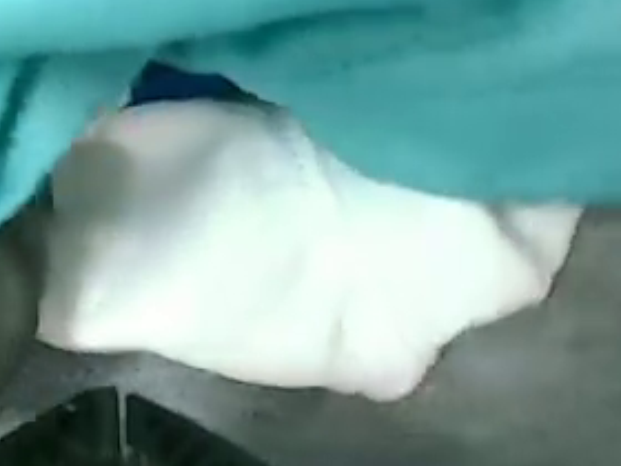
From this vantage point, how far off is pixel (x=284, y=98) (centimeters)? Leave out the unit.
14
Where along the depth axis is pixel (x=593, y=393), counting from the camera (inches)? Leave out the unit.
6
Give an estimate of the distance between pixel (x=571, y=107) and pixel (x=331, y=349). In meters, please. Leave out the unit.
0.05
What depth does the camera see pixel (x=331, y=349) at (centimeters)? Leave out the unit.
15
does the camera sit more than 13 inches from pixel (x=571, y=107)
no
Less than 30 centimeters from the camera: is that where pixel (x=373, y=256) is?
yes
